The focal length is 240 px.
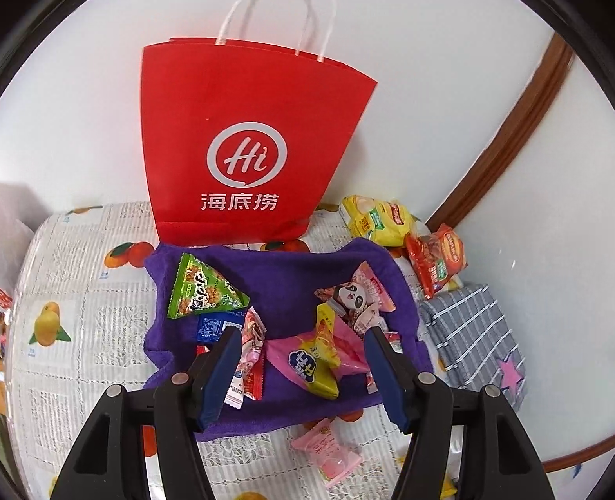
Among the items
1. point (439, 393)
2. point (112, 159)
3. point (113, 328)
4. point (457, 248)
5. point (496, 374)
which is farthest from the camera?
point (457, 248)

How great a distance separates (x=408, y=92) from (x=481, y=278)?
0.52 meters

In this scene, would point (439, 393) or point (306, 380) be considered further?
point (306, 380)

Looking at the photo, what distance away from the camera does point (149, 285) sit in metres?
0.26

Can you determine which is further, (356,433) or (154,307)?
(154,307)

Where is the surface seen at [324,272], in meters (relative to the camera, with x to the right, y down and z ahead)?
(0.025, 0.033, 0.348)

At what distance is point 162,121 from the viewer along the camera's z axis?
17.0 centimetres

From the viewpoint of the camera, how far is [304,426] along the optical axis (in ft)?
0.70

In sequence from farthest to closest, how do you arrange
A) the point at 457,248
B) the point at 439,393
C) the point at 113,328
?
the point at 457,248 → the point at 113,328 → the point at 439,393

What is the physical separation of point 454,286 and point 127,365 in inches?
23.88

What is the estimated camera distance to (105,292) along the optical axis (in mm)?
229

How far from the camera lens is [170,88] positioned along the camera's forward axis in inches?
5.78

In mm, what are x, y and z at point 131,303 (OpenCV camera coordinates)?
(-221, 63, 238)

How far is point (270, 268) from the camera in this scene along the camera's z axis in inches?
12.52

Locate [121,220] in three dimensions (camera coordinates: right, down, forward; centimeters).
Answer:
(-30.6, -5.7, 30.8)

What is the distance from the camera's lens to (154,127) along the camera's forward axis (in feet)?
0.56

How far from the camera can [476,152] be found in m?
0.47

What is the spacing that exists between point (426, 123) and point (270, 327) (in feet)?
1.49

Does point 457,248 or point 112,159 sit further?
point 457,248

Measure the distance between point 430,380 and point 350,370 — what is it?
0.574 feet

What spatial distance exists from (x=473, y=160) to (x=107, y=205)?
82.6 centimetres

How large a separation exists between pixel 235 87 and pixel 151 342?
0.840 feet

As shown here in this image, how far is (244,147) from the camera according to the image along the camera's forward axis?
224 millimetres
